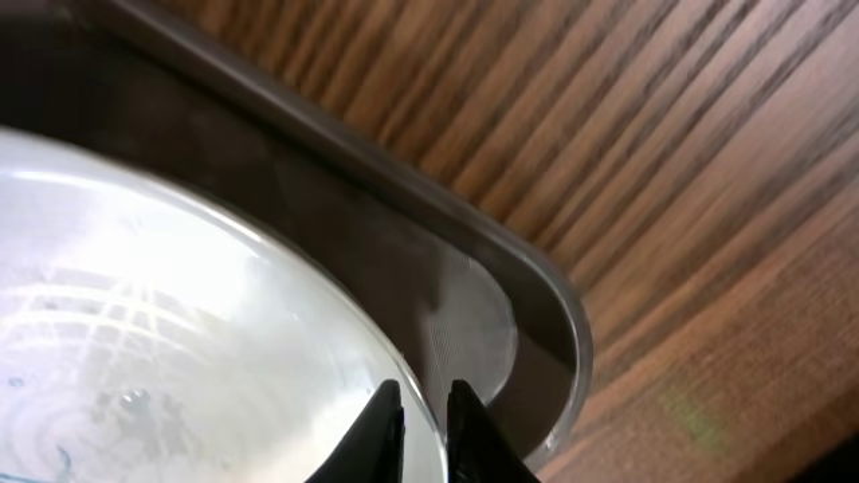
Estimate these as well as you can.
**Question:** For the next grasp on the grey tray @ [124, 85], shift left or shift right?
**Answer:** Left!

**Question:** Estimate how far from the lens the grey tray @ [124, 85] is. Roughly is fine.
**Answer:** Approximately 9 centimetres.

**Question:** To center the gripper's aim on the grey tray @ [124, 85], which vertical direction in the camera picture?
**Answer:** Move the hand up.

